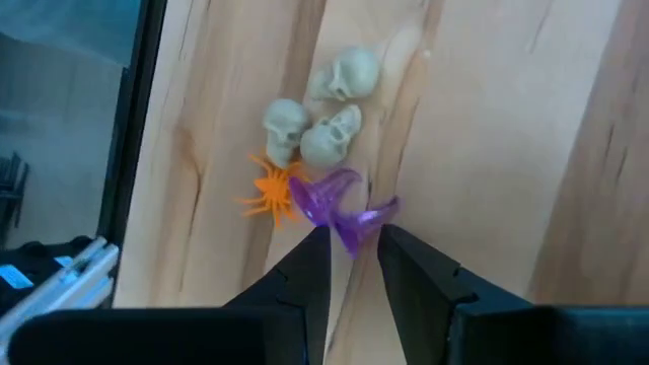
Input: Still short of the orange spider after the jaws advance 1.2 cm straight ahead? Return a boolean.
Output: True
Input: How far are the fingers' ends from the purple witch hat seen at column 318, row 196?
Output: 2.2 cm.
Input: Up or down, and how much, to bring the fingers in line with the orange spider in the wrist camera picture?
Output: Up by 1.0 cm.
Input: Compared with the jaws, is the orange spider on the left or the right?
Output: Left.
